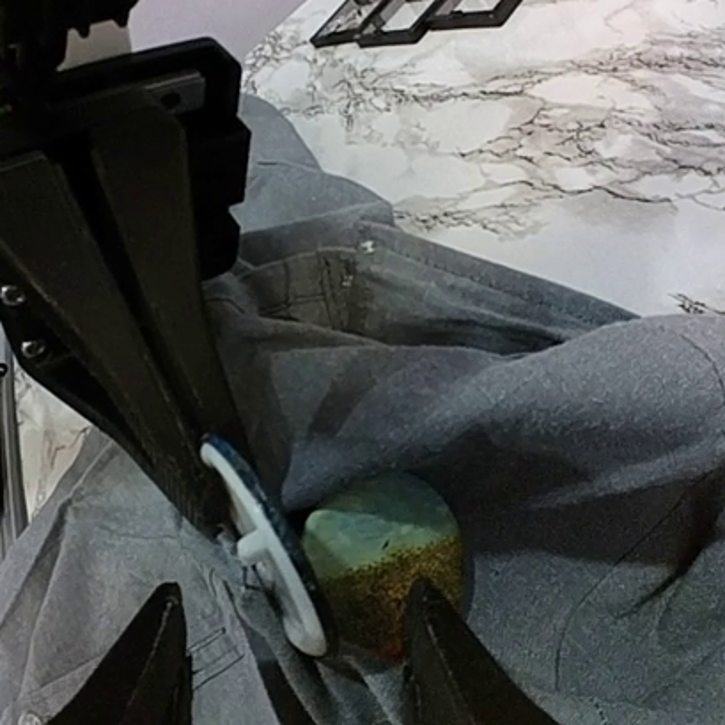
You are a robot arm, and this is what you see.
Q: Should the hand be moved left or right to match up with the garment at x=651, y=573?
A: right
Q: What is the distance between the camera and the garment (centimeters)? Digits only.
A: 12.7
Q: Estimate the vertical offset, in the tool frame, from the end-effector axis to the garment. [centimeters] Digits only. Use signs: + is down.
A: 3.2
